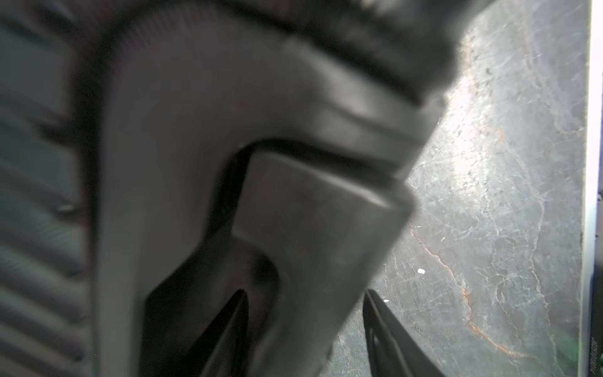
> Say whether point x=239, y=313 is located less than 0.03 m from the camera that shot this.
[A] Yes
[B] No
B
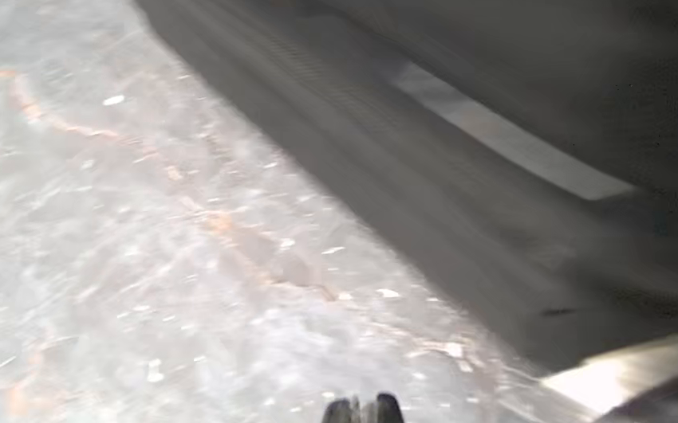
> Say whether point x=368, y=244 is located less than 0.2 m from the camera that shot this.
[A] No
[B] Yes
A
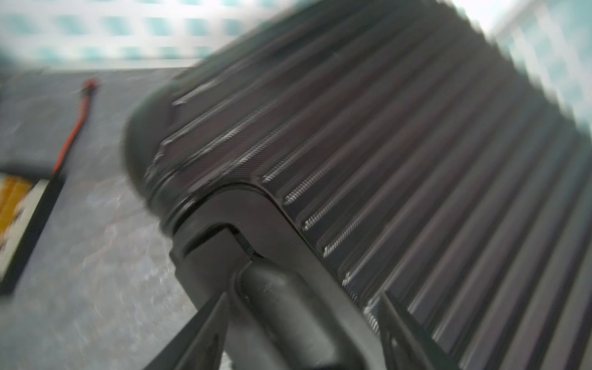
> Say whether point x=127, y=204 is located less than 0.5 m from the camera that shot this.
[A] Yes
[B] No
A
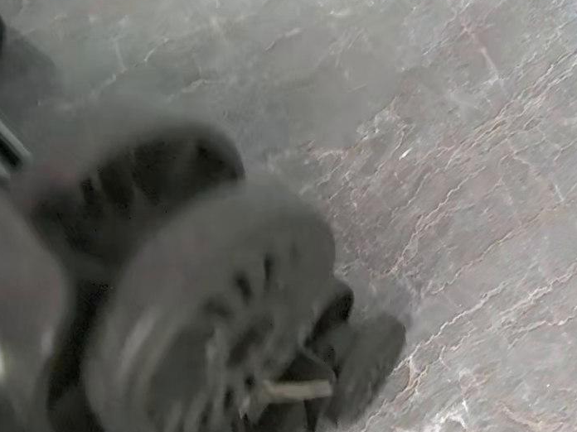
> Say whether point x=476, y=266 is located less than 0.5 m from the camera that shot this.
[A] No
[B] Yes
B
